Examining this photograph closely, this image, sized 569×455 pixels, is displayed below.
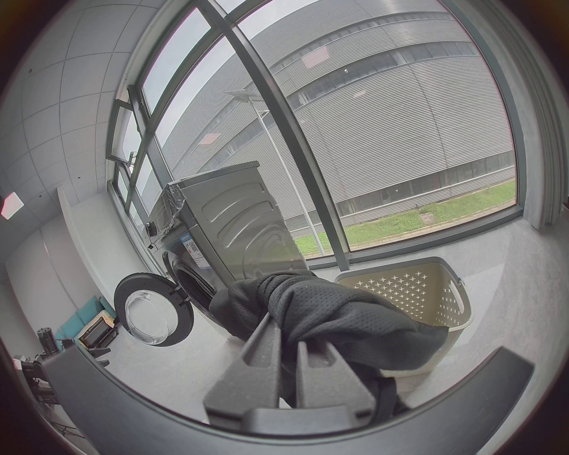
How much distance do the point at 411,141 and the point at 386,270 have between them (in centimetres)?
72.2

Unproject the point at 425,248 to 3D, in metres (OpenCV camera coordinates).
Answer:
(0.864, 0.130, 0.742)

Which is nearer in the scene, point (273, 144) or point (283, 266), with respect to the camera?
point (283, 266)

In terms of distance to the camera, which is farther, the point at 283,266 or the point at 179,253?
the point at 283,266

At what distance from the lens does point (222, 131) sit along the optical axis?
0.985 metres

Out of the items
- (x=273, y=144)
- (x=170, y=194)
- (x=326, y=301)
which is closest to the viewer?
(x=326, y=301)

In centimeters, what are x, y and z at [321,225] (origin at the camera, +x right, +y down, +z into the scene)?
(23.8, -0.8, 100.4)

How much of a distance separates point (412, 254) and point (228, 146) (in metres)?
1.456

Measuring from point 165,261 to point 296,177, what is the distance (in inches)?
32.87

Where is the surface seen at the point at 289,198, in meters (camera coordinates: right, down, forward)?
(0.031, -0.191, 1.013)

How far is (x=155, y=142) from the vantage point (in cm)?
131.0

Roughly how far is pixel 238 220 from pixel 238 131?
2.698 ft

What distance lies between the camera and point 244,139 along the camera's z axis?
0.953 metres

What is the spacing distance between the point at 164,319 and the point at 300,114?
1.309 metres

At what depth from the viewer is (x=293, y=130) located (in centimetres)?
71.4

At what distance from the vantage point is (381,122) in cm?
63.6

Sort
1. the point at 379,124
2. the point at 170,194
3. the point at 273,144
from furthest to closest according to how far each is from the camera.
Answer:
the point at 273,144 → the point at 379,124 → the point at 170,194

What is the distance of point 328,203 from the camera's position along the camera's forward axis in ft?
2.818

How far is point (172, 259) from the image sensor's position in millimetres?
515

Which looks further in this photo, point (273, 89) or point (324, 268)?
point (324, 268)

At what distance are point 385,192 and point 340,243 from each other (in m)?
0.410

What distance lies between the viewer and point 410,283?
39.7cm

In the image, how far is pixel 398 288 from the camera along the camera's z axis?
0.422 m
